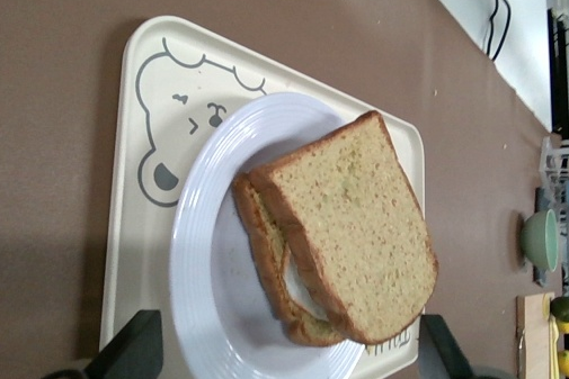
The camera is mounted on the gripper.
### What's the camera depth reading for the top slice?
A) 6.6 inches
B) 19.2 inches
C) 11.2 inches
C

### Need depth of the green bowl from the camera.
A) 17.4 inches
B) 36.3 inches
B

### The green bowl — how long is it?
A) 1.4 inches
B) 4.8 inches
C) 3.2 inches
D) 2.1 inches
B

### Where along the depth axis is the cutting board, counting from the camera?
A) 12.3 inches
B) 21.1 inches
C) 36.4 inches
C

